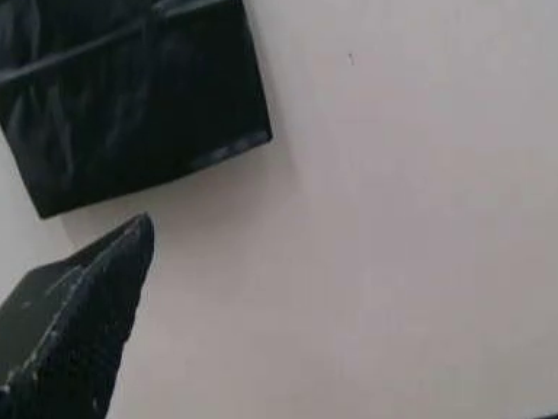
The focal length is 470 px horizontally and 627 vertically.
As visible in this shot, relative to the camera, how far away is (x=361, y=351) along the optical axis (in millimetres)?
595

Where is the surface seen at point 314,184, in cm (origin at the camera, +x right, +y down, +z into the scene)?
(4.2, -2.2, 54.1)

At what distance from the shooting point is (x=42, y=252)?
0.622 meters

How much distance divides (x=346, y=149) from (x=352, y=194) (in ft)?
0.134

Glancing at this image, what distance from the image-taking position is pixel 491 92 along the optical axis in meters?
0.481

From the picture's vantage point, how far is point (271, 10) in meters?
0.494

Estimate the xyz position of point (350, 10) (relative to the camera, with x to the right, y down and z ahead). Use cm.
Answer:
(7.4, -15.3, 48.1)

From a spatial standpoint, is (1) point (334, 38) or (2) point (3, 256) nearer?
(1) point (334, 38)

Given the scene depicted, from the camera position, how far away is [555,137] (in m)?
0.482

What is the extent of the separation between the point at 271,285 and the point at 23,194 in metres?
0.320

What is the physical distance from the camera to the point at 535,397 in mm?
575

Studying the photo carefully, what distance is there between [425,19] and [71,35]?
1.178ft

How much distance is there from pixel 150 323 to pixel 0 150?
0.241m

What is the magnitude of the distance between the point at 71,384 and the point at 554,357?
61.3cm

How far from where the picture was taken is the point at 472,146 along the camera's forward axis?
0.499 m

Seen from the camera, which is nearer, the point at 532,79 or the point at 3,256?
the point at 532,79

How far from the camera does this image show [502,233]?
521 millimetres

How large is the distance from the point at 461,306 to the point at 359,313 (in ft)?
0.404

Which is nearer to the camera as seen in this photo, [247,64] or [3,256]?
[247,64]

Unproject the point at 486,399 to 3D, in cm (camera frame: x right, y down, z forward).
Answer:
(26.8, 18.4, 58.6)

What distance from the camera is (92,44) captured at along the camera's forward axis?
1.600 ft
